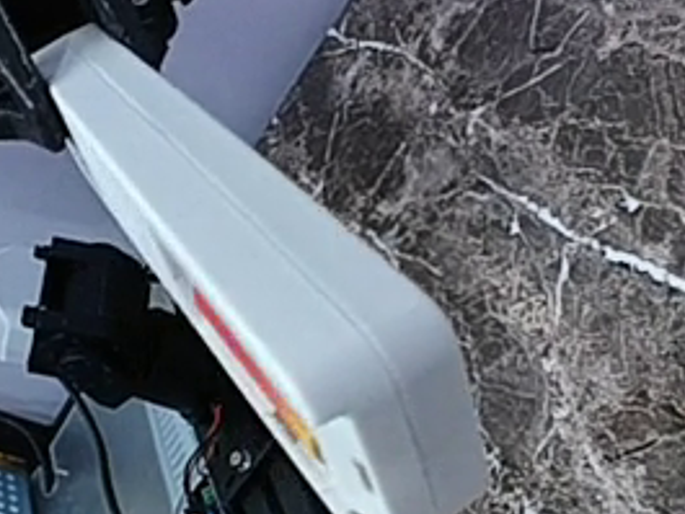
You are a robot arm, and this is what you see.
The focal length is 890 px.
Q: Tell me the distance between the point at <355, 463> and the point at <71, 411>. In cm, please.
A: approx 76.6 cm
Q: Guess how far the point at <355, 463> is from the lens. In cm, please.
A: The point at <355, 463> sits about 9.5 cm away.
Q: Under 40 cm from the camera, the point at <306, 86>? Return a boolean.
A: false
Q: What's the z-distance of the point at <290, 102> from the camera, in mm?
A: 692 mm from the camera.
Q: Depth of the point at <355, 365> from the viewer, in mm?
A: Maybe 92 mm.
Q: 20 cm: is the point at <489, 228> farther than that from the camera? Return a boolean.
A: true
